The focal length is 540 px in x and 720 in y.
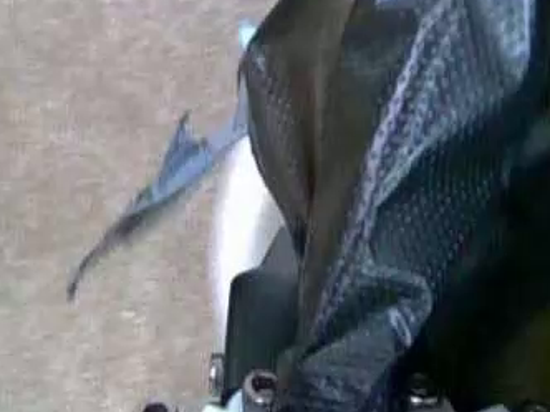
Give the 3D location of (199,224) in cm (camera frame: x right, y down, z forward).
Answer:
(-6.8, 1.3, 48.4)

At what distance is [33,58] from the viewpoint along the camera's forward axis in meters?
0.42

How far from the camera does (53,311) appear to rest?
0.40m

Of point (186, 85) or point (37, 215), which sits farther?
point (186, 85)

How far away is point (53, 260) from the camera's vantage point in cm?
40.9

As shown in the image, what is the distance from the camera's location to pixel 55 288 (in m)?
0.41

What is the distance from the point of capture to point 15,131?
0.40 metres

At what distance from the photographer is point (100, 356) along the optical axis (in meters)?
0.42

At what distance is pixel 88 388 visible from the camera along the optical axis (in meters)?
0.41

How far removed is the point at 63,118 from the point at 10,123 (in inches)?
1.56

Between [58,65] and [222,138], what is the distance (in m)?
0.15

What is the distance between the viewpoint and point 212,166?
49.8 cm

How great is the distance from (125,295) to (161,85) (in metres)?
0.14

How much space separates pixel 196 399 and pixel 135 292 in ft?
0.29

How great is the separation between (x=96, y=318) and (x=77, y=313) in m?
0.02

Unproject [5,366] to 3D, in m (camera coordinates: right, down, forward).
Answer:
(-0.196, 0.088, 0.378)

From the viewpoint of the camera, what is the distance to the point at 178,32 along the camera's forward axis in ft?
1.61

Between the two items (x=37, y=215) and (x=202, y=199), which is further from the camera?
(x=202, y=199)

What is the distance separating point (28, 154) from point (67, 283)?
79 millimetres

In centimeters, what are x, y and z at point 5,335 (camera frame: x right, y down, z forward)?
(-19.7, 7.1, 38.1)
